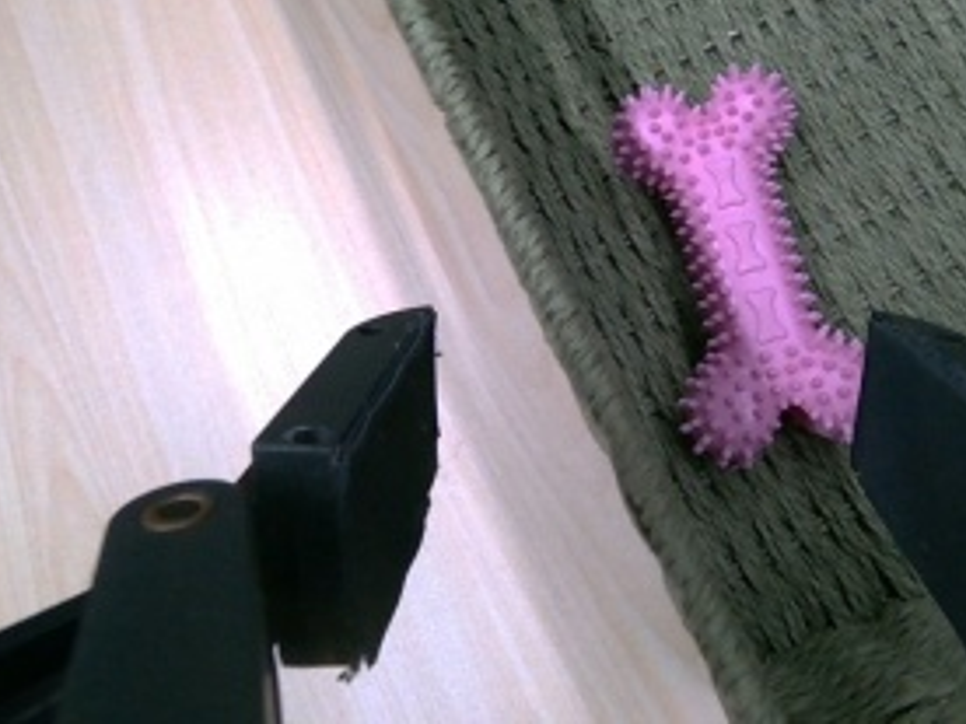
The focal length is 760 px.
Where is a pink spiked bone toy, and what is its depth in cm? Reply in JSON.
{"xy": [701, 152], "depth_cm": 22.7}
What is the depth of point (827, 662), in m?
0.21
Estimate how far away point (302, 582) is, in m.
0.07
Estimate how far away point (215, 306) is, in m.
0.27
